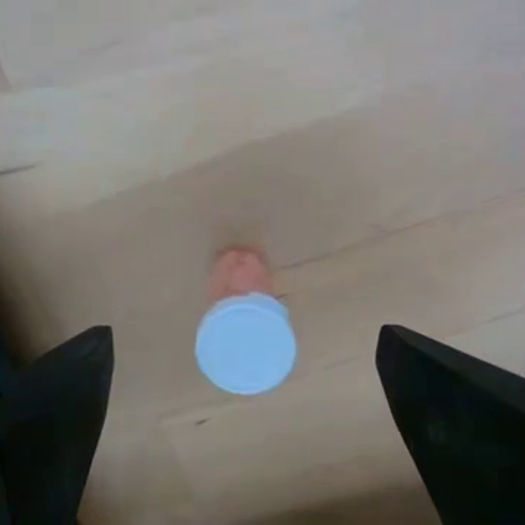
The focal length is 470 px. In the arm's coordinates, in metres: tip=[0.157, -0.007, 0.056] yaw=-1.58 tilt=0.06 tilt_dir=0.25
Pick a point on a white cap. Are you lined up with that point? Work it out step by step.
White cap: pixel (247, 343)
Going straight down, the gripper lands at: (238, 326)
Error right in the picture ≈ 0.002 m
Error up in the picture ≈ -0.005 m
Picture right, in the arm's axes = (cos(yaw), sin(yaw)) = (cos(-1.58), sin(-1.58)) = (-0.009, -1.000)
Picture up, in the arm's axes = (-sin(yaw), cos(yaw)) = (1.000, -0.009)
Move = error right × picture right + error up × picture up = 0.002 × (-0.009, -1.000) + (-0.005) × (1.000, -0.009) = (-0.005, -0.002) m
New position = tip + move = (0.157, -0.007) + (-0.005, -0.002) = (0.152, -0.009) m
Distance to move = √((-0.005)² + (-0.002)²) = 0.005 m
Lined up (within 0.02 m)? 0.005 < 0.02, so yes
